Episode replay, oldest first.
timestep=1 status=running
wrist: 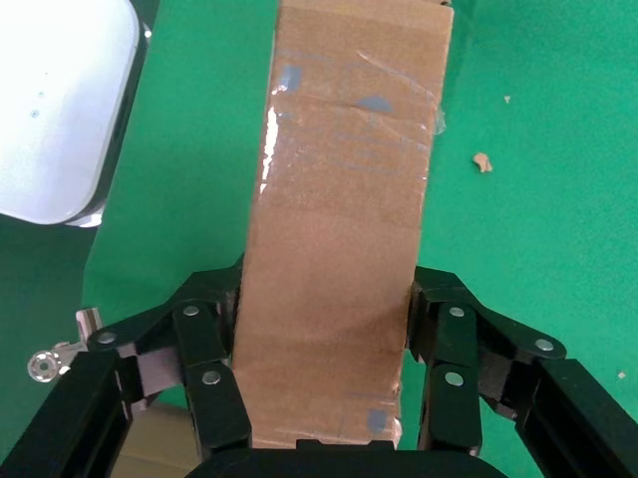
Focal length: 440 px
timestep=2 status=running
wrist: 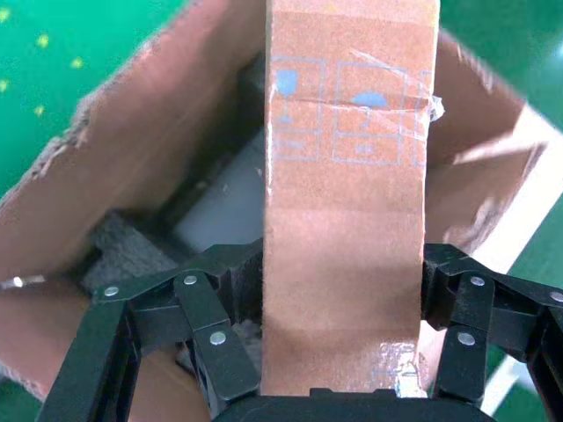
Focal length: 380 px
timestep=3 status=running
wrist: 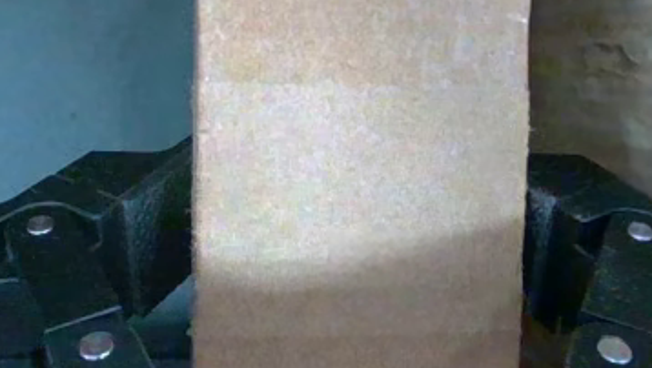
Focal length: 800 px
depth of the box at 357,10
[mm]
about 114mm
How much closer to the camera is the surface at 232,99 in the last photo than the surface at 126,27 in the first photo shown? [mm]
709mm
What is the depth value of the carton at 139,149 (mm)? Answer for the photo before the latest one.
about 397mm
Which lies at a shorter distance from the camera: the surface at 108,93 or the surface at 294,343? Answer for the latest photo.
the surface at 294,343
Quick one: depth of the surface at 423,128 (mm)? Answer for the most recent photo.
about 119mm
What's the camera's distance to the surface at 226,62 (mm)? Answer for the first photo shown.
about 385mm
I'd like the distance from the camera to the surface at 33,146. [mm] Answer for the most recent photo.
about 277mm
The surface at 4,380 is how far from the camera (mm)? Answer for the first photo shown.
about 1060mm
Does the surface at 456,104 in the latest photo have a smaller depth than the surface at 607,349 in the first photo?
yes
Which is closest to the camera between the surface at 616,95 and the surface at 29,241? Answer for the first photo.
the surface at 616,95
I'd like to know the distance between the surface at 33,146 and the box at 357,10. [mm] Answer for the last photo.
about 196mm
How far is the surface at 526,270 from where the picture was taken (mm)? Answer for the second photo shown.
about 531mm
